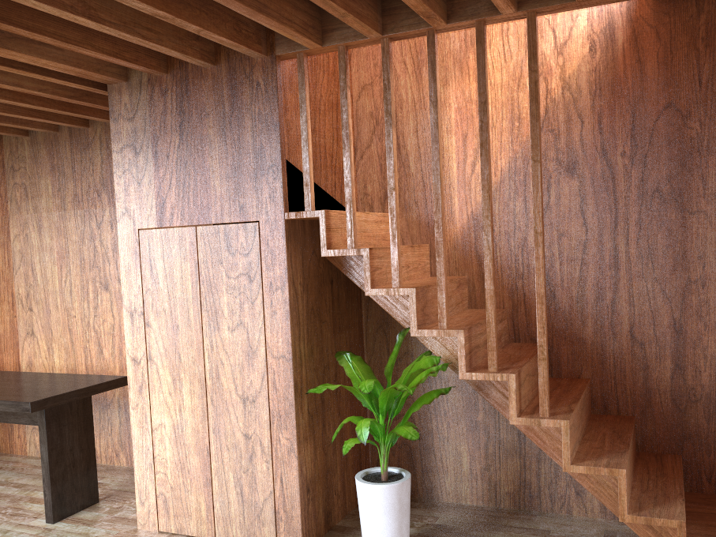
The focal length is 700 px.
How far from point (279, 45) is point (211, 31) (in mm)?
425

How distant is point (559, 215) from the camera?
350cm

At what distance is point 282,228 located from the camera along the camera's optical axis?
3.19 metres

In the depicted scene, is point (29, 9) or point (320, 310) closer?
point (29, 9)

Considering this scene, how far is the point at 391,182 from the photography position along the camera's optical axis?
9.84 ft

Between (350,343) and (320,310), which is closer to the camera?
(320,310)

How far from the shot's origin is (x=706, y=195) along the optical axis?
10.6 ft

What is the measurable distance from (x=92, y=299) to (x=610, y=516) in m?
3.49

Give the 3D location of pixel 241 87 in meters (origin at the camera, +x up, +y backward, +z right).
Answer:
(0.83, -3.24, -0.53)

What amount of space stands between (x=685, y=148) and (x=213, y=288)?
7.56ft

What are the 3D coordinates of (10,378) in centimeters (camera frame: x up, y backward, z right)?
(-67, -426, -212)

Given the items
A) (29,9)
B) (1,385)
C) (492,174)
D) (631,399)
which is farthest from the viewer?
(1,385)

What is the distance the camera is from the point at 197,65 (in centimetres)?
333

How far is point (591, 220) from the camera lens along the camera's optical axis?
3436mm

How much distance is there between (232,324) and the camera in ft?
10.9

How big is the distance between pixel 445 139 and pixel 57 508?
2.89 meters

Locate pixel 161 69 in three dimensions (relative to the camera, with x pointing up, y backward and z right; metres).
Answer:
(0.95, -3.36, -0.94)

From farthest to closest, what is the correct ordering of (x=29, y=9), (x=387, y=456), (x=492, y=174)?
(x=492, y=174), (x=387, y=456), (x=29, y=9)

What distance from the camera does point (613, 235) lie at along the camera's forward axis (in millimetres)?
3399

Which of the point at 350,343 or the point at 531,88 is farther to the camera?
the point at 350,343

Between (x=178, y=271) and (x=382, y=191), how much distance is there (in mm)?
1190

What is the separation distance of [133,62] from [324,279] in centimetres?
134

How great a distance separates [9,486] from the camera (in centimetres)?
443
